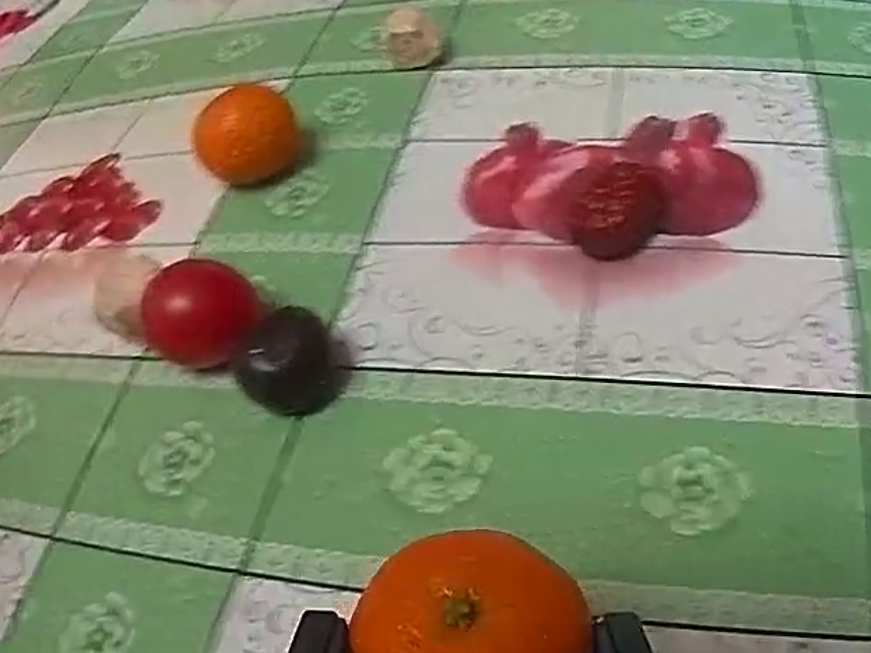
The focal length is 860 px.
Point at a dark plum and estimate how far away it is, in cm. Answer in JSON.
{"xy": [290, 361], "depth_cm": 20.0}
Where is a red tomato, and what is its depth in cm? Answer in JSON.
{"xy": [196, 311], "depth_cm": 21.0}
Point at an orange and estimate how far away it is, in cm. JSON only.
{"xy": [245, 132], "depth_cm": 25.3}
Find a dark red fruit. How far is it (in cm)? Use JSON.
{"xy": [617, 210], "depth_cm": 21.6}
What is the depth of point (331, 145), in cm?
27.9
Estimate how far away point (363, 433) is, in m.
0.204
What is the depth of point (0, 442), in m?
0.227
